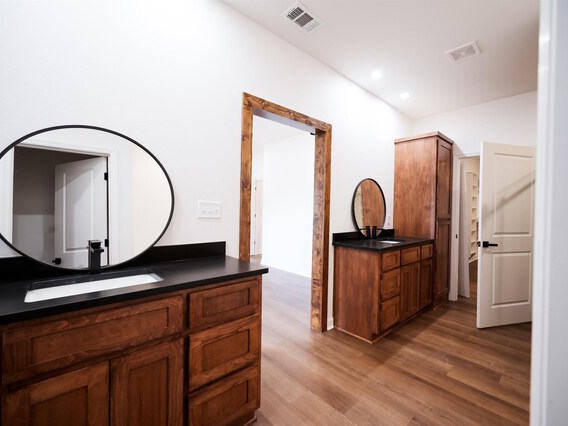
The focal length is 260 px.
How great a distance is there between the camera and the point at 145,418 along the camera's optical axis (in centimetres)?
119

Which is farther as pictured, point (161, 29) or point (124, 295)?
point (161, 29)

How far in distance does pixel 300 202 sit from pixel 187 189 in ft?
11.2

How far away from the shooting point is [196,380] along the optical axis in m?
1.33

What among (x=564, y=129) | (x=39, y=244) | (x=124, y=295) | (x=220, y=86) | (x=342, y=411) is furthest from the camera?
(x=220, y=86)

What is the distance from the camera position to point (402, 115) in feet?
12.7

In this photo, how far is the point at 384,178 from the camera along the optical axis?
3.52 m

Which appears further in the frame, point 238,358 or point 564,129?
point 238,358

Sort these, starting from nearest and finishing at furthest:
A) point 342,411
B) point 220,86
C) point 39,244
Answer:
point 39,244 → point 342,411 → point 220,86

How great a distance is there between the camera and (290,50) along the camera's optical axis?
242 centimetres

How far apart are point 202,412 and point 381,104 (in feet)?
12.0

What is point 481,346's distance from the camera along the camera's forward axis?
241 cm

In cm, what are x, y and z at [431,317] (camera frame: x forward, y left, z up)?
(308, -177, -125)

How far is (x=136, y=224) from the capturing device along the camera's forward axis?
1649 millimetres

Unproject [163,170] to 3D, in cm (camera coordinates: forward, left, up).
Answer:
(172, 76, 27)

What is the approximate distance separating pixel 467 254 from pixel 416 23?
10.5ft

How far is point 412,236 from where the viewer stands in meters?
3.46

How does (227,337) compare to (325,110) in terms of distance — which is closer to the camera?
(227,337)

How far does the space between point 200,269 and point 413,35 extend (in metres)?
2.54

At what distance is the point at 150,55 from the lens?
1.70m

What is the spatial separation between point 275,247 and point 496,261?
3.82 meters

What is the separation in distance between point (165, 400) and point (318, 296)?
1699 mm

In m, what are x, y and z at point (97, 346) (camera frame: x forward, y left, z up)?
(1.08, 0.74, -0.53)
